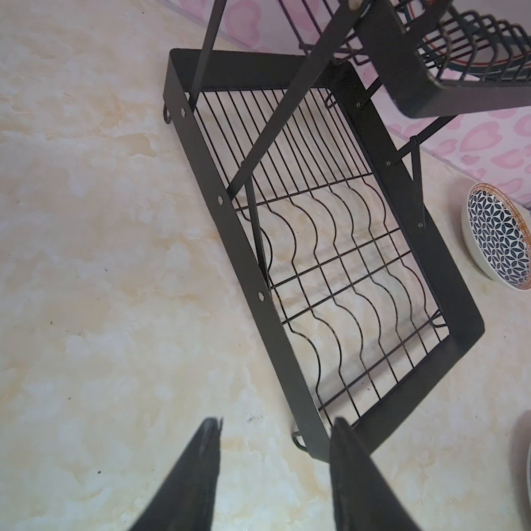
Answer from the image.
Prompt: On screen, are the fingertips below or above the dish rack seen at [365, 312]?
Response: below

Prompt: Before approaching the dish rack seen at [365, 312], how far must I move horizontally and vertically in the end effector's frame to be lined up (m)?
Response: right: 0.120 m and down: 0.141 m

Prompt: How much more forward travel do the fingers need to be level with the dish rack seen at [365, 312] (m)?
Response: 0.259 m

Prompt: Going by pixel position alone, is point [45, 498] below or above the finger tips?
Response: below

